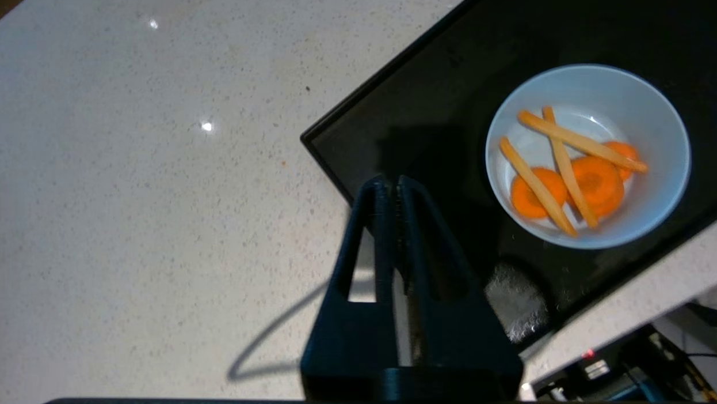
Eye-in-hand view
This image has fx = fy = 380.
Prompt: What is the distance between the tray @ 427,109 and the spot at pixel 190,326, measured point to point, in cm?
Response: ~30.0cm

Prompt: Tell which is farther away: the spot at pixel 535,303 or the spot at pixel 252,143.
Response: The spot at pixel 252,143, by depth.

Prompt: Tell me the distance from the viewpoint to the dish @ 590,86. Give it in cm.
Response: 26.6cm or so.

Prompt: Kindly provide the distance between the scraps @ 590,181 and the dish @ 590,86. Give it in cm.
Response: That's roughly 6.7cm.

